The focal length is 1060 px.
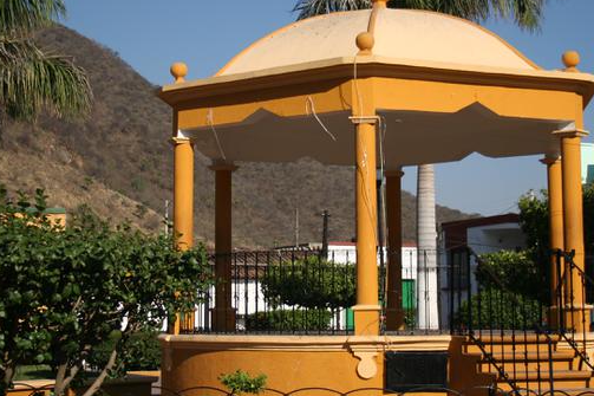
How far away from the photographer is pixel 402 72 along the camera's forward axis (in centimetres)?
1204

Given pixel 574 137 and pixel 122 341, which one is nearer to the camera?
pixel 122 341

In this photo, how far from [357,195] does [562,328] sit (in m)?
3.03

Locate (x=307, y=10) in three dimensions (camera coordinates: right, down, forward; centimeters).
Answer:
(23, -414, 2322)

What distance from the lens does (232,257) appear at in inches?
573

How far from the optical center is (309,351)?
38.4ft

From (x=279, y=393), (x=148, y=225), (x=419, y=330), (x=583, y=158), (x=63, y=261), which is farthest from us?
(x=148, y=225)

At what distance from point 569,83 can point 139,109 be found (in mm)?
64277

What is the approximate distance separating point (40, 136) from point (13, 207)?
5456 centimetres

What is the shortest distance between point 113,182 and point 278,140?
48661 millimetres

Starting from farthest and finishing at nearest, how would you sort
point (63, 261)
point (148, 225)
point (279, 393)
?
1. point (148, 225)
2. point (279, 393)
3. point (63, 261)

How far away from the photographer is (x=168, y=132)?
75.2 m

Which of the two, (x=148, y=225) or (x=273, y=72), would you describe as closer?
(x=273, y=72)

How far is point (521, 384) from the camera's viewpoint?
11757 millimetres

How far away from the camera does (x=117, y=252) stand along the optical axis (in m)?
8.18

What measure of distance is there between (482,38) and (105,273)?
694 cm

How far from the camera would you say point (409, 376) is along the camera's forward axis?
38.4 ft

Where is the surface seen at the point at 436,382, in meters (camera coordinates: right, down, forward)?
(1.53, 2.03, 11.74)

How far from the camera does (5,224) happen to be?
8.18 metres

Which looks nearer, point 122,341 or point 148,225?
point 122,341

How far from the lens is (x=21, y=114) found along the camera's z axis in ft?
69.2

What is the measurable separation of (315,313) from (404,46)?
15772 millimetres

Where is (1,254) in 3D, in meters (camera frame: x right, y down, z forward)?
(-2.13, 0.41, 7.64)
